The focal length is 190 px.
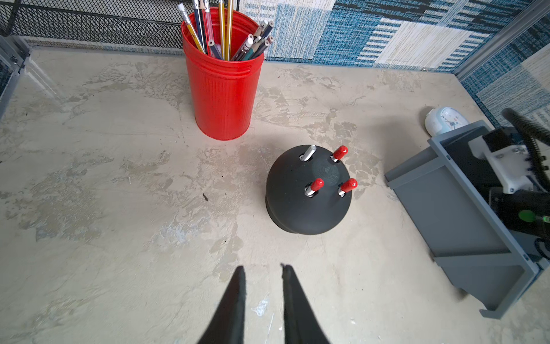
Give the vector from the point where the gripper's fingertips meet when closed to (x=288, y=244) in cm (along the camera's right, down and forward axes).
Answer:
(3.5, 6.2, 20.6)

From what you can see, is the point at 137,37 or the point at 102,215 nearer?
the point at 102,215

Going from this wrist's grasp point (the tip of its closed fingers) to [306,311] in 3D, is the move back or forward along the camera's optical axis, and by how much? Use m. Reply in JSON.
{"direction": "back", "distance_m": 0.028}

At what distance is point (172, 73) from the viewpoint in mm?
397

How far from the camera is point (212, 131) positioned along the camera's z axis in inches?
13.25

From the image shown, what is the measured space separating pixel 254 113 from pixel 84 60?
33.6 centimetres

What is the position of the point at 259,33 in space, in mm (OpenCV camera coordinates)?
(-8, -158, 243)

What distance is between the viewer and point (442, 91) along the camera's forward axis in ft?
1.922

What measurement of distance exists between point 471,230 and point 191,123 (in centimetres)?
47.3

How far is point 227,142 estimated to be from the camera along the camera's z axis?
35.5 centimetres

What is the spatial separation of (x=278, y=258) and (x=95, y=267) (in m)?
0.236

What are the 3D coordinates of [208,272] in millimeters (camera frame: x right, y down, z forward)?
(-79, 134, 263)

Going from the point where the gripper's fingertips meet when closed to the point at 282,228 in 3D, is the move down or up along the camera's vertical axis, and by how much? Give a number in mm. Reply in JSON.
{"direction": "down", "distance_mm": 41}

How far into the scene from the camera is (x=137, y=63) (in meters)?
0.391

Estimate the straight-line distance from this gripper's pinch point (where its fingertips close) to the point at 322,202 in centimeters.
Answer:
14.3

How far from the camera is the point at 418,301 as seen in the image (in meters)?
0.304

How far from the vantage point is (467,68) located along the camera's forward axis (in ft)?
2.101

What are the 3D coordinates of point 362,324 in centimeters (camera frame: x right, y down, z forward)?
(13.8, 21.0, 27.5)

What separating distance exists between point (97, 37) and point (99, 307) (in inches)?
17.21

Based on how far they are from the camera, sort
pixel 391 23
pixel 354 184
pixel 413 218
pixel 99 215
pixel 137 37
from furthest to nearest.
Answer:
1. pixel 391 23
2. pixel 137 37
3. pixel 413 218
4. pixel 99 215
5. pixel 354 184

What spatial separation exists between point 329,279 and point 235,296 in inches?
10.67

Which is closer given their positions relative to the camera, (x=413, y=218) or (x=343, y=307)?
(x=343, y=307)

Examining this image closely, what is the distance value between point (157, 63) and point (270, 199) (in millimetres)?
366

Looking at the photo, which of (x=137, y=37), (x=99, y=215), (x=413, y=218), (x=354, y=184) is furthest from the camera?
(x=137, y=37)

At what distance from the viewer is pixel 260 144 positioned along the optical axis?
0.367 m

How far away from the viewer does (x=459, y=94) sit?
0.599 m

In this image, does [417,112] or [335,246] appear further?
[417,112]
